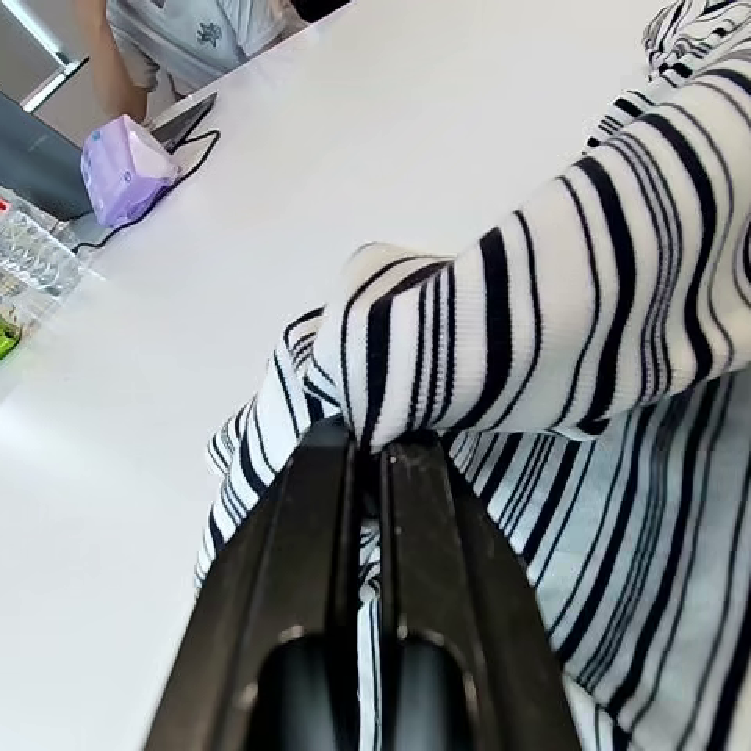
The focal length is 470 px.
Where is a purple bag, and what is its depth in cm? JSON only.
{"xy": [125, 165], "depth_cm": 59.2}
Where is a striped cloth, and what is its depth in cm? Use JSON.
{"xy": [626, 360], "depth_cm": 8.7}
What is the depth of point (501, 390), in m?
0.08
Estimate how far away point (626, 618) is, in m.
0.11
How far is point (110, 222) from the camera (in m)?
0.63
